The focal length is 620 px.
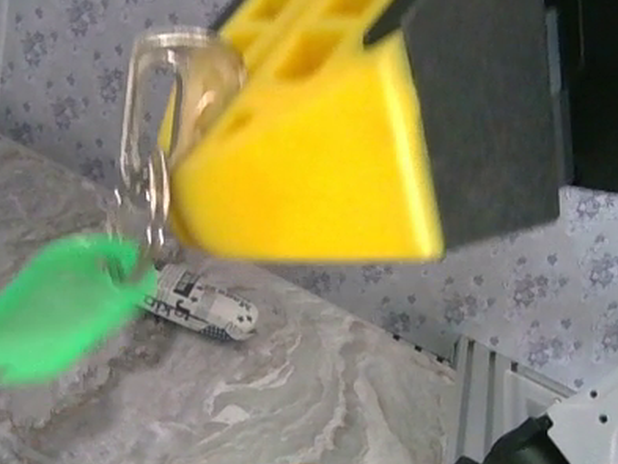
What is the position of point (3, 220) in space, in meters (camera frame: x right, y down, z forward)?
(-0.324, -0.012, 0.640)

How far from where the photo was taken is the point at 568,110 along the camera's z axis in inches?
4.95

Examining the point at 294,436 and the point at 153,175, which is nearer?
the point at 153,175

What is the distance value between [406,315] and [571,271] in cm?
20.3

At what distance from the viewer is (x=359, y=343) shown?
69.4cm

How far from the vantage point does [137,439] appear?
1.575 feet

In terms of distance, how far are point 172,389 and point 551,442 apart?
1.022 feet

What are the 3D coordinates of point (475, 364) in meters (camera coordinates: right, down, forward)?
(0.201, 0.160, 0.748)

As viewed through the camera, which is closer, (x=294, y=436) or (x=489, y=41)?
(x=489, y=41)

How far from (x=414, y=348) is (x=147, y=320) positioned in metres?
0.317

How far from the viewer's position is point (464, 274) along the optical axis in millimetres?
760

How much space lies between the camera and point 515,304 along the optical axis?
2.484 ft

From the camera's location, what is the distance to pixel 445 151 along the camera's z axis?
3.67 inches

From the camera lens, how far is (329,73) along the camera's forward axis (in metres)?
0.086

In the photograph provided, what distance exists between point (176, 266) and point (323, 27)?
55.4 centimetres

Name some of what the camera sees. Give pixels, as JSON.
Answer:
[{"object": "keyring", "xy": [147, 200]}]

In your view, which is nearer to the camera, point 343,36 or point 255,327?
point 343,36

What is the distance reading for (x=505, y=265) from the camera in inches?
29.20
